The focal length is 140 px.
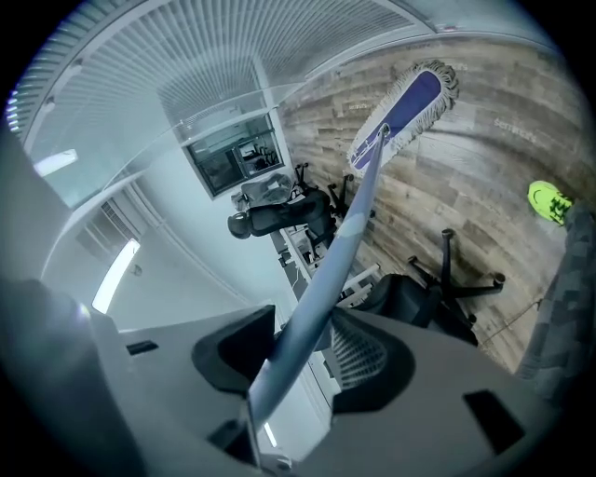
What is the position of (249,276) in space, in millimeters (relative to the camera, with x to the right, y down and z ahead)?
(-1686, 1124, 4318)

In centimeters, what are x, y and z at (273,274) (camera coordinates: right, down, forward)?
(-96.5, 113.6, 472.2)

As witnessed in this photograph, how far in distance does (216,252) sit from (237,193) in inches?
82.32

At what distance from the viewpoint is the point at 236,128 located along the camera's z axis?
7.755 ft

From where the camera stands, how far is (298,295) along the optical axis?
2134 millimetres

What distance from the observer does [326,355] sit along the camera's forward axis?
1444 mm

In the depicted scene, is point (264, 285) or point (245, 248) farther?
point (264, 285)

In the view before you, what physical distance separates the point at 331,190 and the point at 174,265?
3.816 meters

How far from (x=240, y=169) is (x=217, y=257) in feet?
7.746

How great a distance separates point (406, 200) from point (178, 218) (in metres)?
3.885

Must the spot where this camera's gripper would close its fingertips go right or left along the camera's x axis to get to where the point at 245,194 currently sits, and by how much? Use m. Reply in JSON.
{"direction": "left", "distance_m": 0.858}

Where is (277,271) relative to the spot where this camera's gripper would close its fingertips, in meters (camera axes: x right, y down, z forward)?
(-0.824, 0.980, 4.606)

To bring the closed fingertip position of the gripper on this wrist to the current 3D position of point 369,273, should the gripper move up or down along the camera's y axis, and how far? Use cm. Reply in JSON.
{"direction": "down", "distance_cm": 33.1}

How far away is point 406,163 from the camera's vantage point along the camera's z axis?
2.378 feet

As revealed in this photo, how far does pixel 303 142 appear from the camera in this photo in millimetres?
1917

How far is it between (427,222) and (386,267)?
792mm

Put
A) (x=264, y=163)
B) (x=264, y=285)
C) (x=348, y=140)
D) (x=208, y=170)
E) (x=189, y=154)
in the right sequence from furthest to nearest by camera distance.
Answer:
(x=264, y=285) → (x=264, y=163) → (x=208, y=170) → (x=189, y=154) → (x=348, y=140)

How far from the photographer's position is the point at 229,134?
2388 mm

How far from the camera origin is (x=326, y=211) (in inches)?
48.70

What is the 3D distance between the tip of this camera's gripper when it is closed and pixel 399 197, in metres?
1.171

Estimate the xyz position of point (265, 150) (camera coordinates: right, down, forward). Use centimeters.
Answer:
(-82.9, -212.7, 290.1)

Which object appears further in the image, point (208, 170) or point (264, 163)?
point (264, 163)

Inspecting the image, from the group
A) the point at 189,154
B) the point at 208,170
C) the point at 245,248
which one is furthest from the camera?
the point at 245,248

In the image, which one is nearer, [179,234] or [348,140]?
[348,140]

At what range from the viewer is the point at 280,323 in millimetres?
4628

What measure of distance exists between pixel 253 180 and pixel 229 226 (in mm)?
2367

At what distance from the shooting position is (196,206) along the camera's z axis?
2.597 meters
